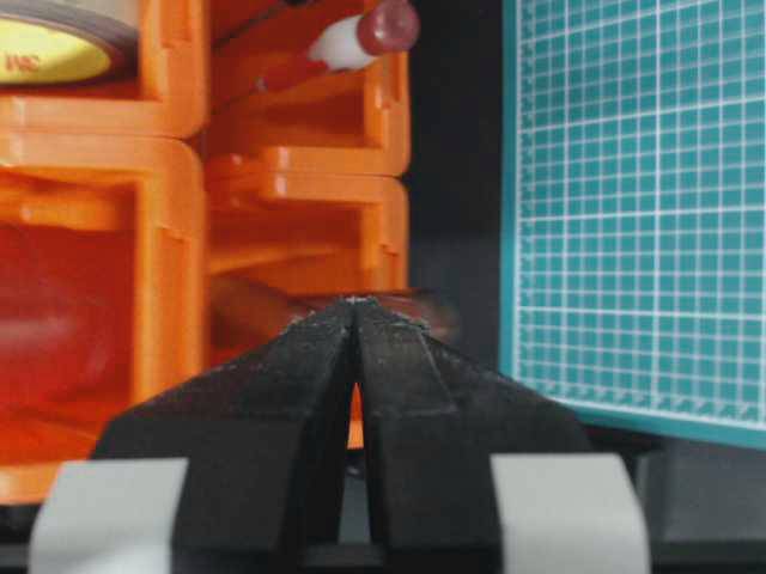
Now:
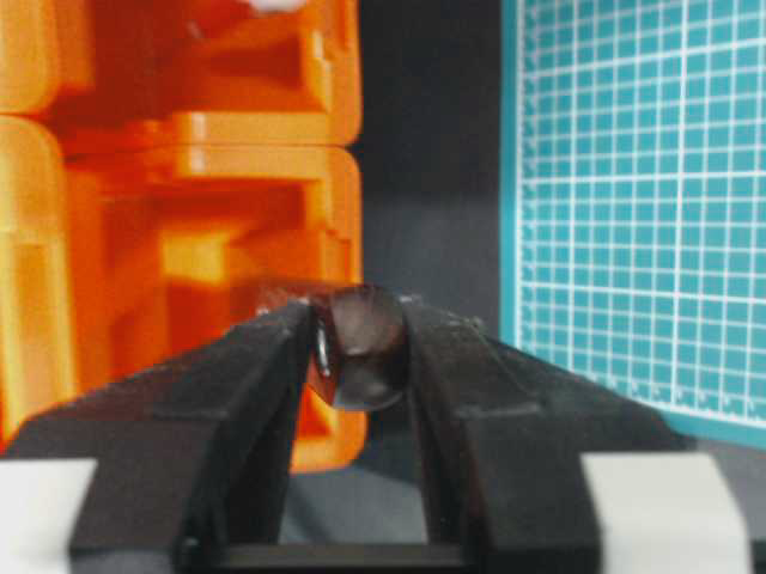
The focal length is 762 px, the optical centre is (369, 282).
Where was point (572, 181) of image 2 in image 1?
[565, 218]
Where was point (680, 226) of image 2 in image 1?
[658, 255]
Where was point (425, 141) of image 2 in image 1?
[433, 186]
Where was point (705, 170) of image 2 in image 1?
[678, 207]
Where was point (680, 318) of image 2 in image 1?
[659, 334]
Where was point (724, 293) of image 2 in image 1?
[696, 310]
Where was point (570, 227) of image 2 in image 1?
[563, 258]
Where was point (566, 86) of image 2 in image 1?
[559, 140]
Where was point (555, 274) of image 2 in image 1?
[550, 299]
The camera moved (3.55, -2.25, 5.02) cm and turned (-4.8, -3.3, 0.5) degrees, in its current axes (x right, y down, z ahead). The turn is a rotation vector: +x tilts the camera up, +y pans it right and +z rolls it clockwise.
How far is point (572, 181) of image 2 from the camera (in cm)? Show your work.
Same point in image 1: (565, 218)
Lens distortion: small
Without the rotation = (565, 218) rotated by (4.8, 3.3, -0.5) degrees = (614, 149)
Shift in x = 614 - 572 = 42 px
Pixels from centre = 614 - 369 = 245 px
Depth = (focal length · move right - pixels from centre · move ahead) / shift = (762 · 3.55 - 245 · 5.02) / 42 = (2705.1 - 1229.9) / 42 = 1475.2 / 42 = 35.1 cm
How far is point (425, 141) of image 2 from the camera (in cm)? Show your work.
Same point in image 1: (433, 186)
Lens distortion: small
Without the rotation = (433, 186) rotated by (4.8, 3.3, -0.5) degrees = (478, 119)
Shift in x = 478 - 425 = 53 px
Pixels from centre = 478 - 369 = 109 px
Depth = (focal length · move right - pixels from centre · move ahead) / shift = (762 · 3.55 - 109 · 5.02) / 53 = (2705.1 - 547.18) / 53 = 2157.92 / 53 = 40.7 cm
